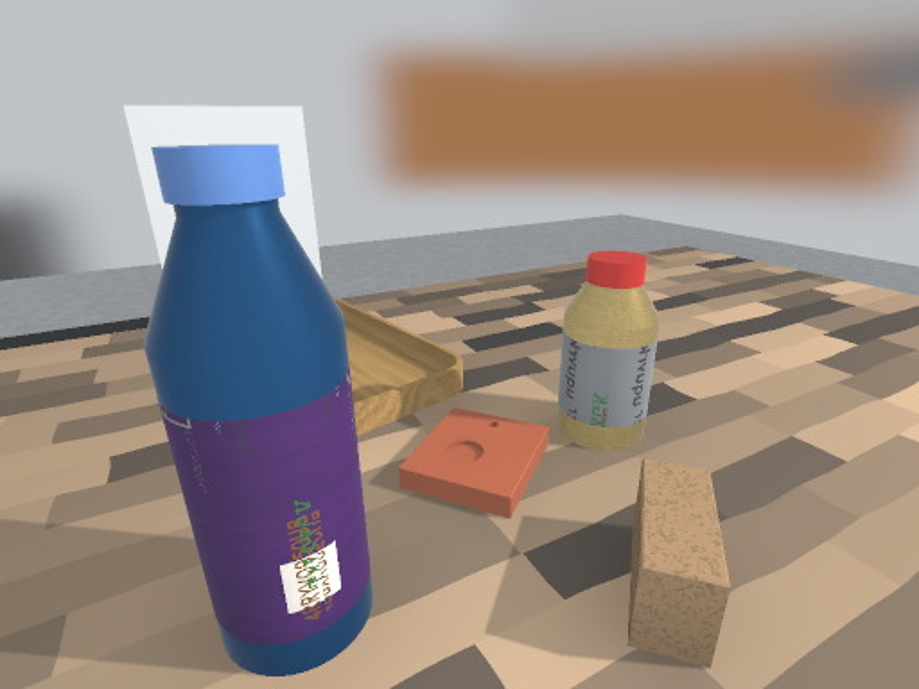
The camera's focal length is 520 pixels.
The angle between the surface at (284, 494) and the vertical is 0°.
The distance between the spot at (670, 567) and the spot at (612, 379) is 120 mm.
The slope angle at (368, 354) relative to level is 0°.
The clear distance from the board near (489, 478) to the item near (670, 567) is 52 mm.
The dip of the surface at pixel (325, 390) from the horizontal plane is 89°.
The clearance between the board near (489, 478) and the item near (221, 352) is 49 mm.
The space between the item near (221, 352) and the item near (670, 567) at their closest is 92 mm.
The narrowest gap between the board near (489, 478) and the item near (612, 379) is 14 mm.
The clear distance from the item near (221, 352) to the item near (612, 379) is 138 mm.
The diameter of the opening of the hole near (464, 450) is 20 mm.
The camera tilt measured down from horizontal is 22°.
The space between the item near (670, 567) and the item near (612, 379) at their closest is 60 mm.
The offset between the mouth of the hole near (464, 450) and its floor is 3 mm.
